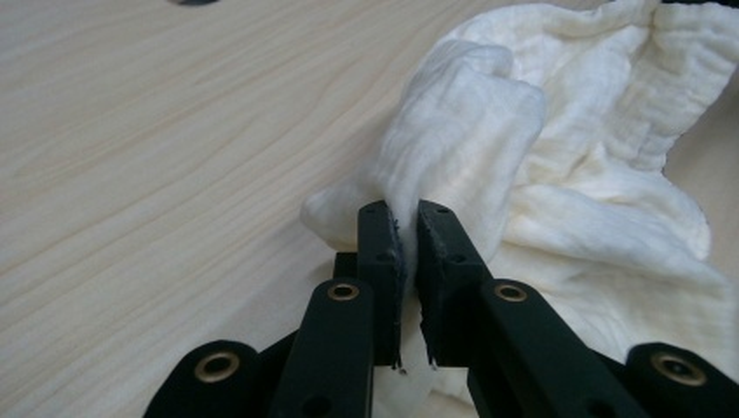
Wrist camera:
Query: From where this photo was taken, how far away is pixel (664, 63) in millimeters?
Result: 169
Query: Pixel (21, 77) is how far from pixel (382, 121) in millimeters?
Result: 214
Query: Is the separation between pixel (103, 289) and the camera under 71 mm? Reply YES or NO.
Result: NO
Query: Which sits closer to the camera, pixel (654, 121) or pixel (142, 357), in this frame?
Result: pixel (142, 357)
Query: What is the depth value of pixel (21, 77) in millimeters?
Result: 222
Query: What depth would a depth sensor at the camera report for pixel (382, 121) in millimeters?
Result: 221
